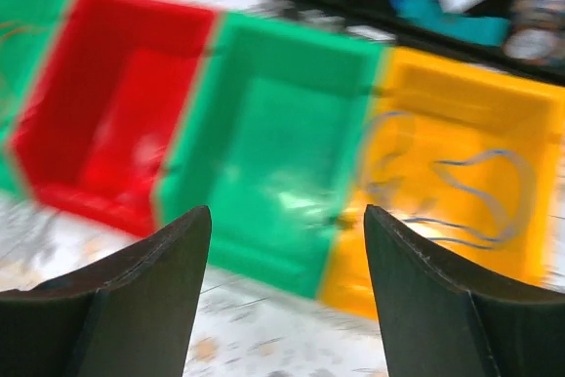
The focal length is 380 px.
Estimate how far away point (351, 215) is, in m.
0.236
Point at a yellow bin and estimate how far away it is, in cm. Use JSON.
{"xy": [440, 107], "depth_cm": 29.8}
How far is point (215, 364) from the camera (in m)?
0.300
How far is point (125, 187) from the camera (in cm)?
33.6
